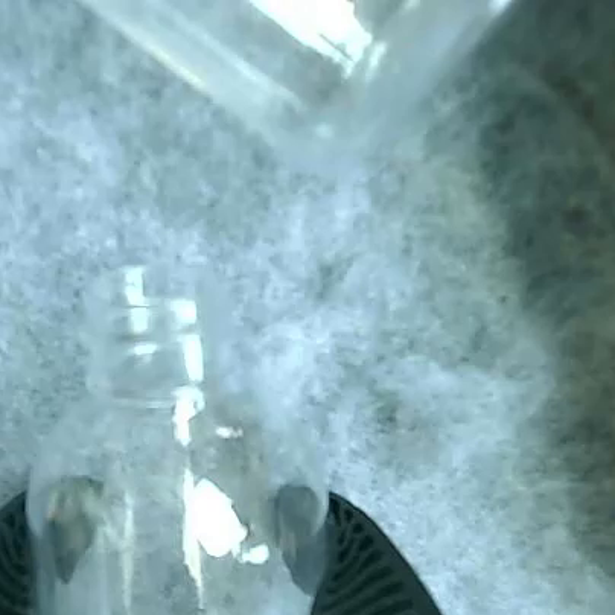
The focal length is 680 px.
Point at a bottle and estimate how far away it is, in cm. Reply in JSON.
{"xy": [180, 564], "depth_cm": 10.0}
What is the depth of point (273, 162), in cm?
9.6
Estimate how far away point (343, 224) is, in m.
0.099
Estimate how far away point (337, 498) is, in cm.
11.6
